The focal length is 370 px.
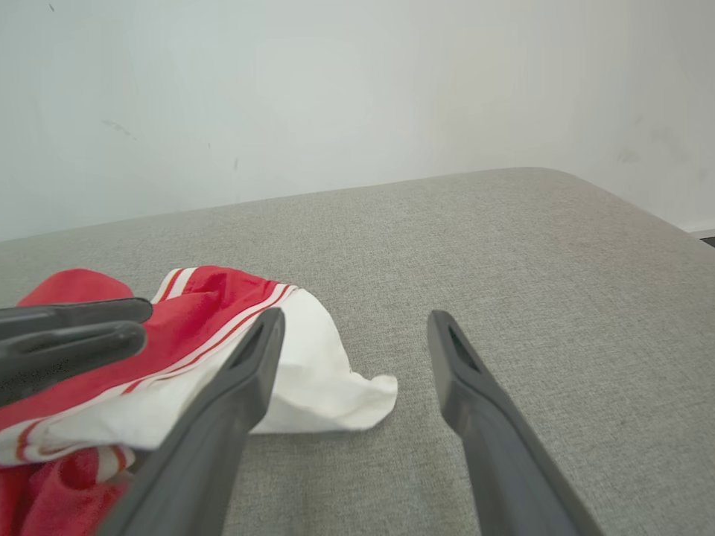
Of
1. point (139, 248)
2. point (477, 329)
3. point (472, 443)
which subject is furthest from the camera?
point (139, 248)

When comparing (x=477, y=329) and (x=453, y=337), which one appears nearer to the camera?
(x=453, y=337)

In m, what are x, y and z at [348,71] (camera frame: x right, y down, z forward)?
(-0.015, -0.293, 0.542)

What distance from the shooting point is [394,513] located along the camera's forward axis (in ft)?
0.472

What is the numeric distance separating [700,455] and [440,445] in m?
0.111

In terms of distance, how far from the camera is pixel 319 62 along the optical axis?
20.88 inches

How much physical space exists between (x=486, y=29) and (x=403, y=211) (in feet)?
1.255

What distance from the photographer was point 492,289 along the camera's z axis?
0.241m

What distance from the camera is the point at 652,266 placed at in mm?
259

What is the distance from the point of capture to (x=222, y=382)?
7.8 centimetres

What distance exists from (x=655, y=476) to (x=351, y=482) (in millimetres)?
126

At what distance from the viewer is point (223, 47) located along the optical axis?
1.652 ft

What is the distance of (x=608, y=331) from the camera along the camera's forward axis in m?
0.209

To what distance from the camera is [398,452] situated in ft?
0.531

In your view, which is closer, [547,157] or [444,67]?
[444,67]

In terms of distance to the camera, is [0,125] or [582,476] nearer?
[582,476]

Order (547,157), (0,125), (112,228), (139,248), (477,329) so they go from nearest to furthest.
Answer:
(477,329) < (139,248) < (112,228) < (0,125) < (547,157)

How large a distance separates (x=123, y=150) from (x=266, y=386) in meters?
0.617

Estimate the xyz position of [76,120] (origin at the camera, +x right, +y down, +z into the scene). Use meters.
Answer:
(-0.412, -0.216, 0.526)

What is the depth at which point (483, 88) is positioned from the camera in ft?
1.908

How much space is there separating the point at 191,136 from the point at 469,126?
0.445 metres

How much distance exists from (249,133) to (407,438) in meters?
0.531

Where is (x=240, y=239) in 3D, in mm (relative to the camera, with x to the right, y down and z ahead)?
(-102, -25, 320)
